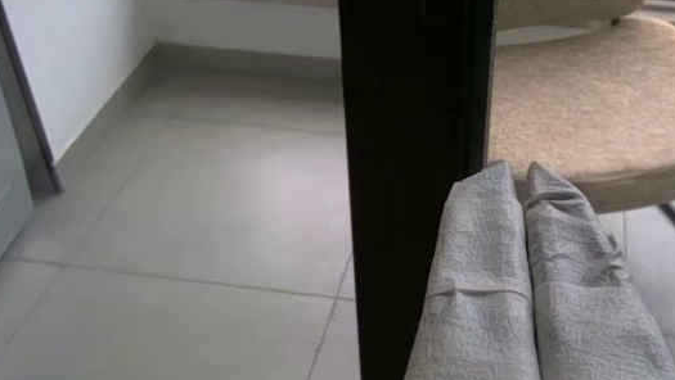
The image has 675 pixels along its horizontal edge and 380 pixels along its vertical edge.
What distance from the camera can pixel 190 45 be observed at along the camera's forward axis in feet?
7.446

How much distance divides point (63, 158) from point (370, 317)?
56.26 inches

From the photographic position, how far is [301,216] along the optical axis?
1.792m

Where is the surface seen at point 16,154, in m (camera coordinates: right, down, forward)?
(-0.600, -0.060, 1.703)

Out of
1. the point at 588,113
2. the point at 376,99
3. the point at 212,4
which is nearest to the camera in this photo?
the point at 376,99

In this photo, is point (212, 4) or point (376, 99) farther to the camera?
point (212, 4)

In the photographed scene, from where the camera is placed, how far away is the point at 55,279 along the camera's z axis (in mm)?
1695

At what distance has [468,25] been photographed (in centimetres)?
48.4

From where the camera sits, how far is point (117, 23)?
208.0 cm

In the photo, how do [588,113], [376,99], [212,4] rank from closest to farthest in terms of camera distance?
[376,99]
[588,113]
[212,4]

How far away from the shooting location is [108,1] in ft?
6.686

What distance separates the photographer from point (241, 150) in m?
1.968

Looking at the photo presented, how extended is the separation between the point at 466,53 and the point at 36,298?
1359 mm

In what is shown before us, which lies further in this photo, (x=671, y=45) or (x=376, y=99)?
(x=671, y=45)

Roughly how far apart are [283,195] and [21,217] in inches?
20.25

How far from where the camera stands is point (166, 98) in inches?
84.89

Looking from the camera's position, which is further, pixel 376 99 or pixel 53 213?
pixel 53 213

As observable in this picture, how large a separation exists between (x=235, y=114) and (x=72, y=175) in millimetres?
394

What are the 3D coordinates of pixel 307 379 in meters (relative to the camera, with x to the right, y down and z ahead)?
(-0.044, 0.334, 1.456)

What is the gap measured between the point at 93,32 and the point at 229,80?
35.2 cm

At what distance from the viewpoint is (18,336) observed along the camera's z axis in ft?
5.202

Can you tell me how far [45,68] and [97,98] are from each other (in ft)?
0.701

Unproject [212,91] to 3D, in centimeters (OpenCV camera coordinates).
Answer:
(-29.5, -23.4, 216.4)
